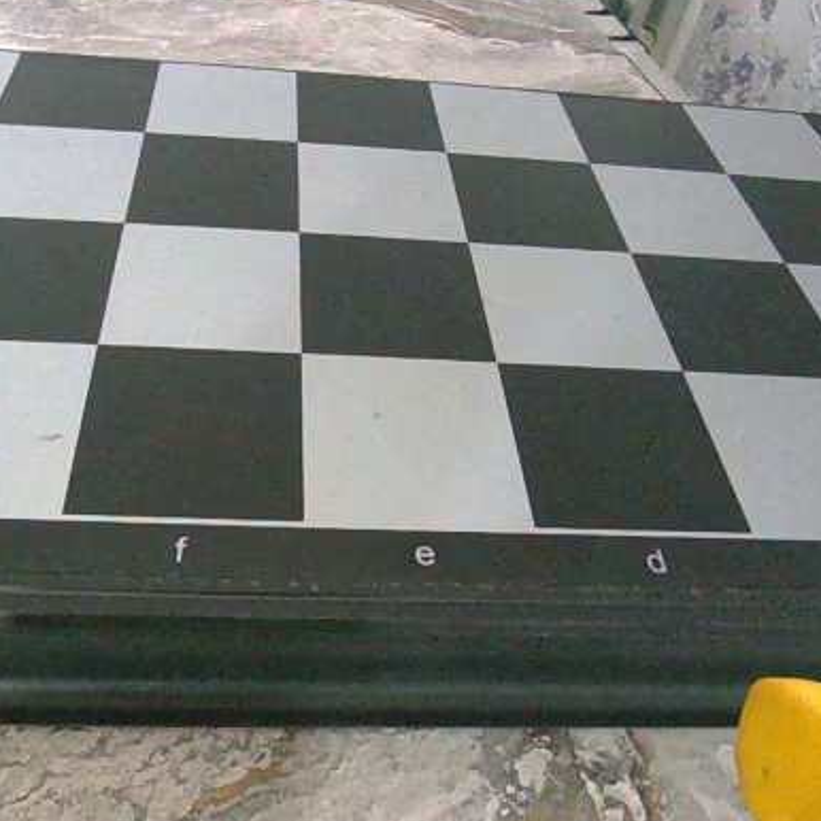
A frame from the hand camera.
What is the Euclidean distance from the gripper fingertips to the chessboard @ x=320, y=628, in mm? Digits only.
45
